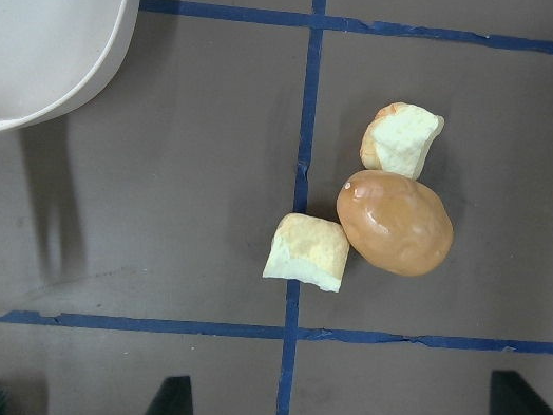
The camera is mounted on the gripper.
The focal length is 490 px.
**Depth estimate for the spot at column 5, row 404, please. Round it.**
Approximately 38 centimetres.

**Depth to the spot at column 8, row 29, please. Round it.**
About 36 centimetres.

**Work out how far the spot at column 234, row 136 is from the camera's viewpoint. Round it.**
37 centimetres or so.

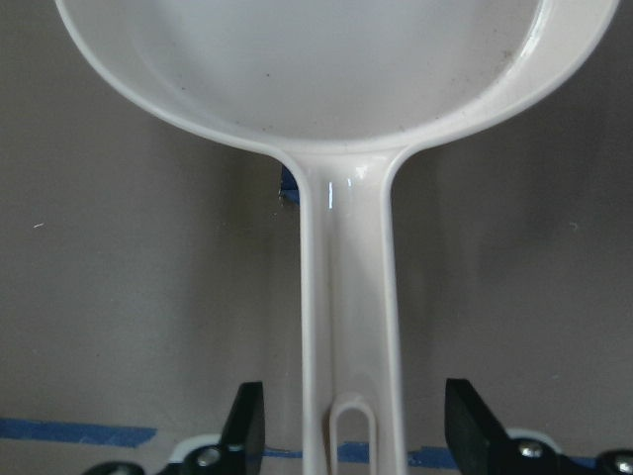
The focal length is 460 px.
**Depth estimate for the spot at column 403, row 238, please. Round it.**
Approximately 21 centimetres.

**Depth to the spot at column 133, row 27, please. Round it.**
About 19 centimetres.

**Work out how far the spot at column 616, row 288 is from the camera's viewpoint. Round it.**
21 centimetres or so.

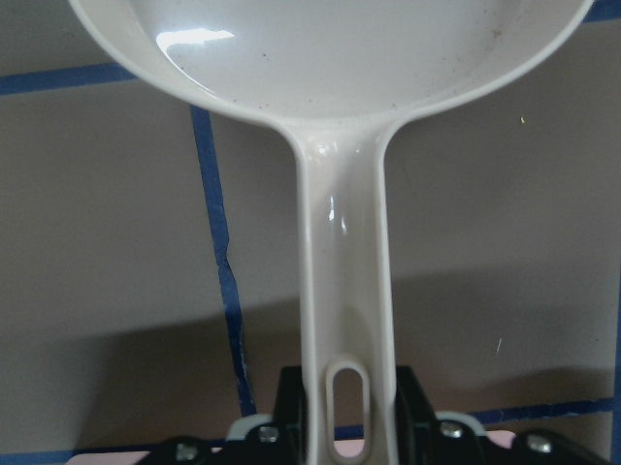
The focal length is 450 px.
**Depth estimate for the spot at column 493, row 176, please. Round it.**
Approximately 25 centimetres.

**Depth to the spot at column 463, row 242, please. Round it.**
About 25 centimetres.

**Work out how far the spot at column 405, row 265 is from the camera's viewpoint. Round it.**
26 centimetres or so.

